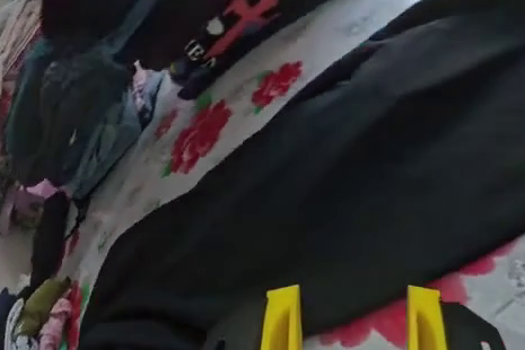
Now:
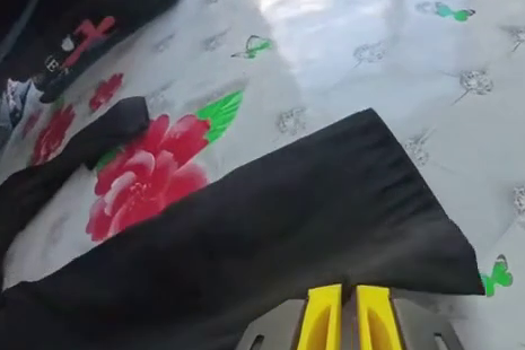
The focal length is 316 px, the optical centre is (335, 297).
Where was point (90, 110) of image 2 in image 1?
[256, 106]
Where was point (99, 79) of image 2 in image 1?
[264, 69]
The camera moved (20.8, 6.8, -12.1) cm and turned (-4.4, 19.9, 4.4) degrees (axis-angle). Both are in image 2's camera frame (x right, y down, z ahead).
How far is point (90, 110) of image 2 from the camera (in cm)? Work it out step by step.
Same point in image 1: (256, 106)
Lens distortion: too large to triangulate
Estimated depth ~ 43.4 cm
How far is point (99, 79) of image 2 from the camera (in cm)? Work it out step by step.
Same point in image 1: (264, 69)
Lens distortion: too large to triangulate
Estimated depth ~ 44.7 cm
